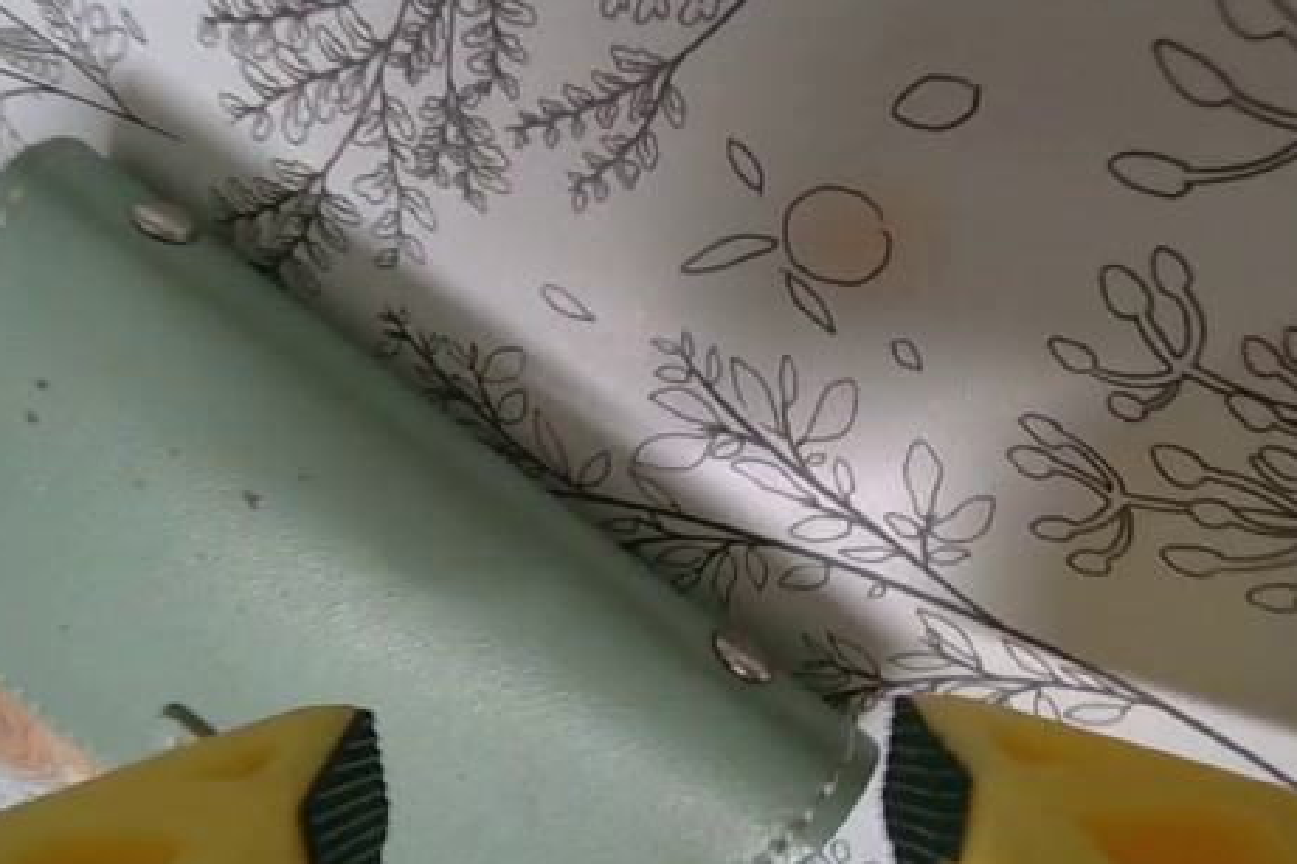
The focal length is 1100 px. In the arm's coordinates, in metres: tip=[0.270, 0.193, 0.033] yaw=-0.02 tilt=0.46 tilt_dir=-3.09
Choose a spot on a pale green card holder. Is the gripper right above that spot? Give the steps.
Pale green card holder: at (184, 499)
Spot straight below the gripper: (689, 659)
Error right in the image ≈ -0.052 m
Error up in the image ≈ 0.009 m
Image right, in the arm's axes = (cos(yaw), sin(yaw)) = (cos(-0.02), sin(-0.02)) = (1.000, -0.020)
Image up, in the arm's axes = (-sin(yaw), cos(yaw)) = (0.020, 1.000)
Move = error right · image right + error up · image up = -0.052 · (1.000, -0.020) + 0.009 · (0.020, 1.000) = (-0.052, 0.010) m
New position = tip + move = (0.270, 0.193) + (-0.052, 0.010) = (0.218, 0.203) m
Length of the move = √((-0.052)² + 0.010²) = 0.053 m
Lined up (within 0.02 m)? 0.053 ≥ 0.02, so no
